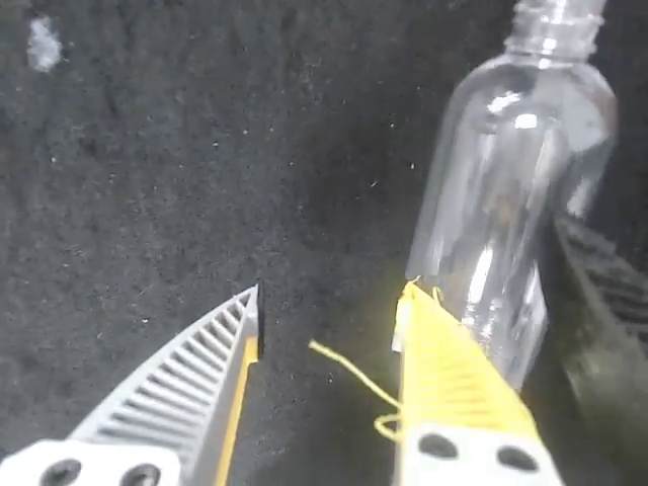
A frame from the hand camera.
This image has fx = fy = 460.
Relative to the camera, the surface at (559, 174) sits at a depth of 105 mm.
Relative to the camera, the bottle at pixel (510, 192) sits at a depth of 108 mm.
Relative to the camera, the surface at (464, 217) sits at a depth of 115 mm.
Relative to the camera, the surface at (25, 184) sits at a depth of 143 mm.
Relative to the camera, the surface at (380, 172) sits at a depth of 144 mm.
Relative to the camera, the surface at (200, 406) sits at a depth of 87 mm.
